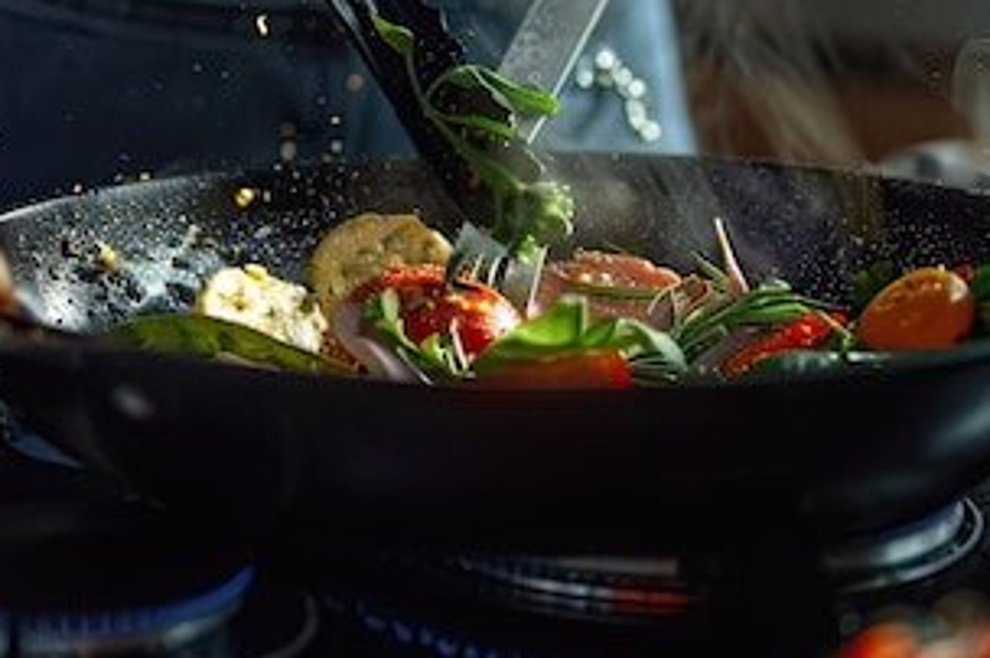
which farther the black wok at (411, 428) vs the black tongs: The black tongs.
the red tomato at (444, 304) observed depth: 45.1 inches.
